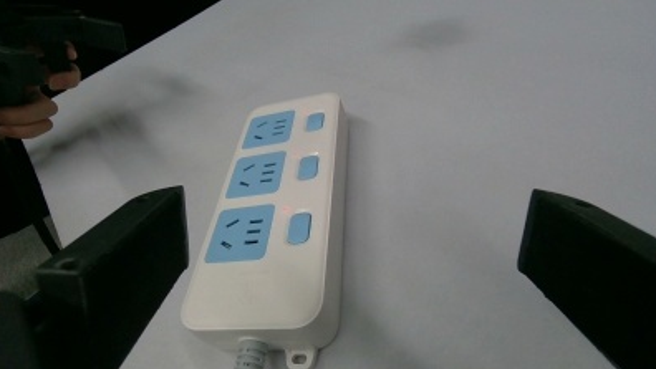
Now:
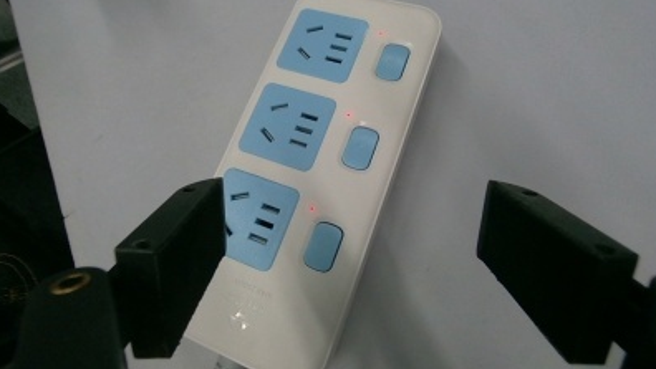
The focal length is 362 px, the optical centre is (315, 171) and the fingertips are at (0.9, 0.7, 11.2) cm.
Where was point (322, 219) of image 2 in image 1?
[293, 213]
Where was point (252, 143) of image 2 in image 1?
[235, 192]
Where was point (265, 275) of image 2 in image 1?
[262, 261]
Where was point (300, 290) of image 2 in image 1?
[290, 259]
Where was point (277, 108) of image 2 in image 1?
[248, 168]
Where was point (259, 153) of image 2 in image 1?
[241, 195]
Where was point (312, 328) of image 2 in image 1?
[305, 279]
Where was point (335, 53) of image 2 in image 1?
[278, 130]
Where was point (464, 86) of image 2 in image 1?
[374, 131]
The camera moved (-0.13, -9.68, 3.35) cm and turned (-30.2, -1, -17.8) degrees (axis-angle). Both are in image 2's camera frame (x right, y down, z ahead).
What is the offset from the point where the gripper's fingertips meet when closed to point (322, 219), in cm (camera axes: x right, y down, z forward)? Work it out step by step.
Same point in image 1: (293, 213)
Lens distortion: small
With the camera's turn undone = (293, 213) rotated by (30.2, 1, 17.8) degrees = (317, 7)
Parallax in y = 7 - 219 = -212 px
Pixels from centre = 7 - 171 = -164 px
Depth = (focal length * move down - pixels from centre * move ahead) / parallax = (362 * (-9.68) - (-164) * 3.35) / (-212) = (-3504.16 - (-549.4)) / (-212) = -2954.76 / (-212) = 13.9 cm
Right of the camera = (x - centre x) * depth / focal length = (322 - 315) * 13.9 / 362 = 0.3 cm
Down from the camera = (y - centre y) * depth / focal length = (219 - 171) * 13.9 / 362 = 1.8 cm
From the fingertips = (right, down, depth) - fingertips = (0.3, 1.8, 13.9) - (0.9, 0.7, 11.2) = (-0.6, 1.1, 2.7) cm
Between the fingers? no
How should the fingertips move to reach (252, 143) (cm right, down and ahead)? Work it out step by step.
Same point in image 1: (235, 192)
Lens distortion: small
With the camera's turn undone = (235, 192) rotated by (30.2, 1, 17.8) degrees = (261, -39)
Parallax in y = -39 - 143 = -182 px
Pixels from centre = -39 - 171 = -210 px
Depth = (focal length * move down - pixels from centre * move ahead) / parallax = (362 * (-9.68) - (-210) * 3.35) / (-182) = (-3504.16 - (-703.5)) / (-182) = -2800.66 / (-182) = 15.4 cm
Right of the camera = (x - centre x) * depth / focal length = (252 - 315) * 15.4 / 362 = -2.7 cm
Down from the camera = (y - centre y) * depth / focal length = (143 - 171) * 15.4 / 362 = -1.2 cm
From the fingertips = (right, down, depth) - fingertips = (-2.7, -1.2, 15.4) - (0.9, 0.7, 11.2) = (-3.6, -1.9, 4.2) cm
Between the fingers? no
